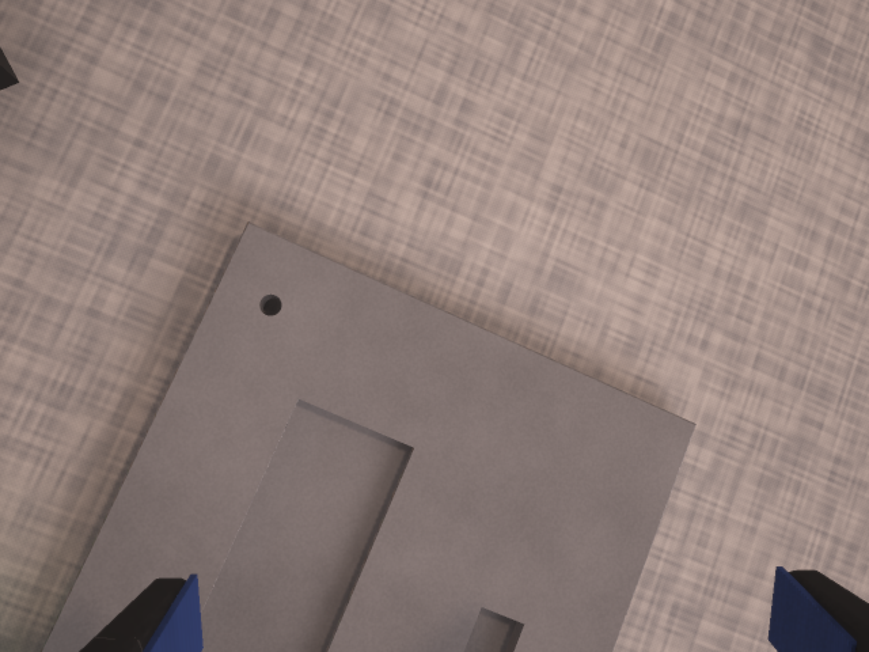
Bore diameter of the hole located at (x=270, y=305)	0.5 cm
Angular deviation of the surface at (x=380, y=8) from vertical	90 deg
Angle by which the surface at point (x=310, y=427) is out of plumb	90 deg
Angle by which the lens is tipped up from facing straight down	9 deg
